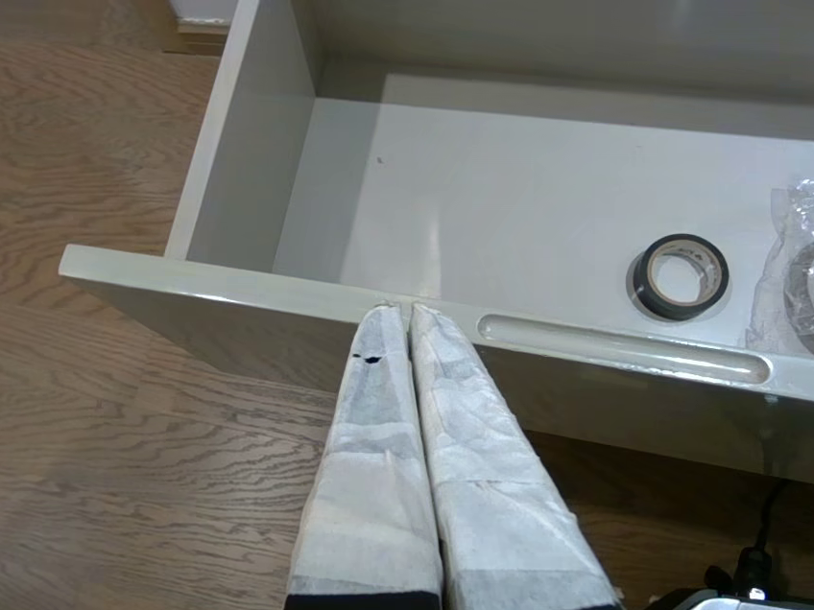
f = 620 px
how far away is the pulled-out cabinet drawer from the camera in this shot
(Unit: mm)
545 millimeters or so.

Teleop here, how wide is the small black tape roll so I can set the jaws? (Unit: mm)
Something like 71 millimeters.

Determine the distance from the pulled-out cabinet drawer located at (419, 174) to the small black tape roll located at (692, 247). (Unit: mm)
Looks like 227 millimeters.

